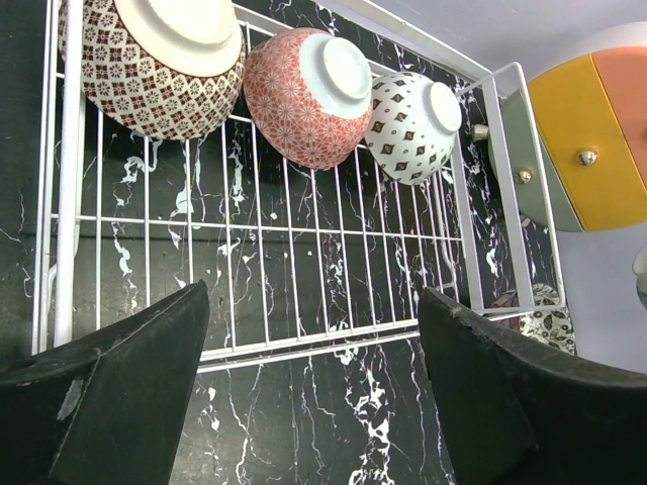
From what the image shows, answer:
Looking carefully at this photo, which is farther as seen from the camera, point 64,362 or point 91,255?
point 91,255

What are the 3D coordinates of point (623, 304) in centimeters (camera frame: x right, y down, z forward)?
(53.0, 10.3, 67.7)

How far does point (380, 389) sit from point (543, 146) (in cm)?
37.9

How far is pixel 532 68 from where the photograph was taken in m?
0.668

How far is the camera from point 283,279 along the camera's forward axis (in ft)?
1.134

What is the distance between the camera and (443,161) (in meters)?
0.388

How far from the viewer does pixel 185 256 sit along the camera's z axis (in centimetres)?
29.7

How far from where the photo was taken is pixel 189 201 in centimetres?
30.7

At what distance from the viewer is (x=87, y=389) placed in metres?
0.072

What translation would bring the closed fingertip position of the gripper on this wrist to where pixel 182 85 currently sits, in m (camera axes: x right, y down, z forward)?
(-0.075, -0.110, 0.076)

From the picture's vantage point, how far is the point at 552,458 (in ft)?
0.214

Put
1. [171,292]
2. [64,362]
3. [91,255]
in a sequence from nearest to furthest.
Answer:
[64,362] < [91,255] < [171,292]

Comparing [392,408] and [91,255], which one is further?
[392,408]

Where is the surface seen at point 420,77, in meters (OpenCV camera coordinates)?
(0.098, -0.159, 0.374)

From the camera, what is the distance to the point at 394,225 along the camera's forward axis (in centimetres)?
45.0

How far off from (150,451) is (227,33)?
0.218 metres

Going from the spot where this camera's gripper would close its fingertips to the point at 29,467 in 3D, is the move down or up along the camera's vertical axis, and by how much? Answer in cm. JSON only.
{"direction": "down", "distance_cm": 1.6}

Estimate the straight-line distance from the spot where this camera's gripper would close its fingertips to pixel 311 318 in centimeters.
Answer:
21.2

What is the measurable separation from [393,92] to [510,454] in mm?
335

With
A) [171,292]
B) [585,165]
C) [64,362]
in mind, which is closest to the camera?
[64,362]

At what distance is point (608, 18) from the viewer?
568mm

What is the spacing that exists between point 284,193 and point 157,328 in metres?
0.271

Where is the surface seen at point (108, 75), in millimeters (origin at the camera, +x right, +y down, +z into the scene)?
(-115, -94, 217)

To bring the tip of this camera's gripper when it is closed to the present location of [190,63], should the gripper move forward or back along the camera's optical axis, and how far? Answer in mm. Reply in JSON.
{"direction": "forward", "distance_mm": 72}

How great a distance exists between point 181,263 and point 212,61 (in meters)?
0.142

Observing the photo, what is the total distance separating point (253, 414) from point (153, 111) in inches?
8.94

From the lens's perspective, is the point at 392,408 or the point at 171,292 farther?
the point at 392,408
